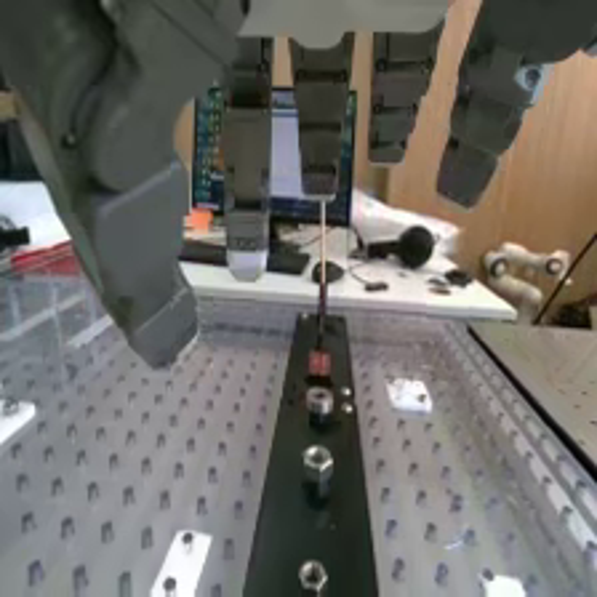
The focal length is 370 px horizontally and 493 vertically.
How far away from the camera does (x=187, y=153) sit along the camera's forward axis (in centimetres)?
285.8

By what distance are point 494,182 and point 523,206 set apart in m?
0.289

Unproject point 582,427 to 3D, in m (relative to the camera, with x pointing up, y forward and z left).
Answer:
(-0.092, 0.340, -0.263)

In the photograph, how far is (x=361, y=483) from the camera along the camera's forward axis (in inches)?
9.90

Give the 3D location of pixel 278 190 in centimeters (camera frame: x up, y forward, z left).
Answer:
(26.7, 121.4, 7.9)

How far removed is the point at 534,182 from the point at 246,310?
9.383ft

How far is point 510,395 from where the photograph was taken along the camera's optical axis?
38.1 cm

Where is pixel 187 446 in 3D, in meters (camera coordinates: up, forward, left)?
(-0.089, 0.288, 0.090)

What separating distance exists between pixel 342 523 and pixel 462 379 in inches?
9.45

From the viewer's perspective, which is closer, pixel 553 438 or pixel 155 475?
pixel 155 475

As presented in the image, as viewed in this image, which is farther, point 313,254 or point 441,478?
point 313,254

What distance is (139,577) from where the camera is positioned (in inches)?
7.72

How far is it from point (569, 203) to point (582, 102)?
0.532m

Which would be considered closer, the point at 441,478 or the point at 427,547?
the point at 427,547

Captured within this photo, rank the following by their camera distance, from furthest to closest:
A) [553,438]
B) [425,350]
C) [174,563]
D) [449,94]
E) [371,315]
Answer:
1. [449,94]
2. [371,315]
3. [425,350]
4. [553,438]
5. [174,563]

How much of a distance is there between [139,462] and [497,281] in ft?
9.035

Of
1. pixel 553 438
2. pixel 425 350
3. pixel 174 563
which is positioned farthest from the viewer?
pixel 425 350

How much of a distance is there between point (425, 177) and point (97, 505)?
2689mm

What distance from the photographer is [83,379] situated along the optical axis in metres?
0.362

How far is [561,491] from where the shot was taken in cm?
26.7

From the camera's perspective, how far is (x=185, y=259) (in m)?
1.081

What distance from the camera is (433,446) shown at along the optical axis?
0.991ft

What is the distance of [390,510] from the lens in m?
0.244
